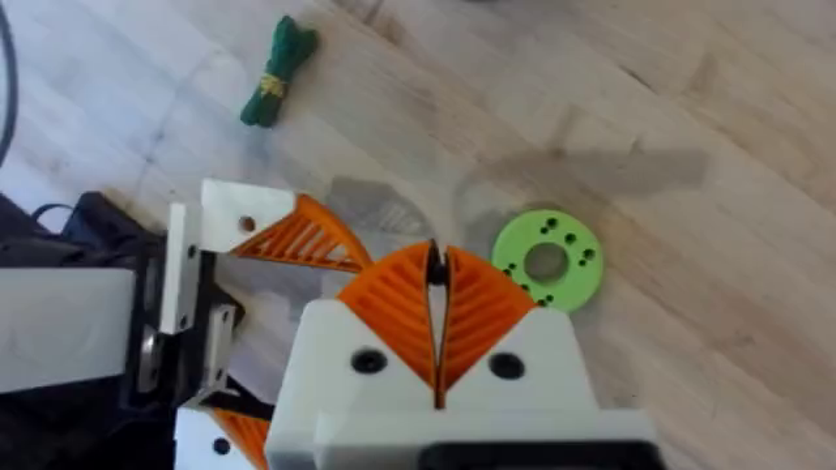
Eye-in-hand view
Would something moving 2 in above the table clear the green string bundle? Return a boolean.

True

